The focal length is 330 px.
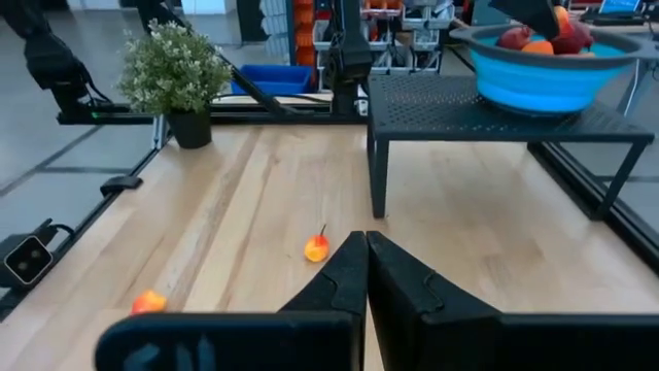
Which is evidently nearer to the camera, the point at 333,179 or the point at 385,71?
the point at 333,179

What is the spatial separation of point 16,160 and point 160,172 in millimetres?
2546

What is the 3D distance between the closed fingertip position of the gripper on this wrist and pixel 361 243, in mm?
16

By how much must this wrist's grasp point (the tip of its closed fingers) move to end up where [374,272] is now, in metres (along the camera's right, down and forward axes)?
(0.001, 0.004, -0.024)

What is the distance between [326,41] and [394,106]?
2034mm

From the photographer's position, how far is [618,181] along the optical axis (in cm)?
41.6

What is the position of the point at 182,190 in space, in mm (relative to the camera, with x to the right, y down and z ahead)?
(-238, 6, 531)

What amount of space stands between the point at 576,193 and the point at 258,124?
60.0cm

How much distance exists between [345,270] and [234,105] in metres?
0.76

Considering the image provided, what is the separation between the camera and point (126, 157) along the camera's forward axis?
2.31 metres

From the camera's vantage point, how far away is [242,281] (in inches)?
15.06

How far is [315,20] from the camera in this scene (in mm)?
2386

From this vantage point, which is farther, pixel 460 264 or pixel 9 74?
pixel 9 74

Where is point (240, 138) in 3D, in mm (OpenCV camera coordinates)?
(-185, -98, 677)

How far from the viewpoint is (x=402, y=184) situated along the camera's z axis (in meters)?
0.54

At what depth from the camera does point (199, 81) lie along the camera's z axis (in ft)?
1.80

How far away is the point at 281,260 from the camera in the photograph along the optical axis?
0.41 metres

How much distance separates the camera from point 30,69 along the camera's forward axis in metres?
0.65

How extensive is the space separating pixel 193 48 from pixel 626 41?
0.61 m

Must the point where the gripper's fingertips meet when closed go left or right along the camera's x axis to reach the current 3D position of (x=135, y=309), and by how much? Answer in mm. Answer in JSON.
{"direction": "left", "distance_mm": 210}

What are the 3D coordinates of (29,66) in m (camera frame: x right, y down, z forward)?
(-0.594, -0.236, 0.645)

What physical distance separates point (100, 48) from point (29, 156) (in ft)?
7.41

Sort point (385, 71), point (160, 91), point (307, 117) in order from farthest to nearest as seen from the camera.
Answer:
1. point (385, 71)
2. point (307, 117)
3. point (160, 91)

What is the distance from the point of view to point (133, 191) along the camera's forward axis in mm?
530

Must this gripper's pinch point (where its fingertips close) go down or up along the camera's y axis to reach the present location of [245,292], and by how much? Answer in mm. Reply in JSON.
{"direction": "down", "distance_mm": 100}

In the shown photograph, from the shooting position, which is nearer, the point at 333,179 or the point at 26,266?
the point at 26,266

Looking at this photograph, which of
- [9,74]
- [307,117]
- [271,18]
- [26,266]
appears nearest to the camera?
[26,266]
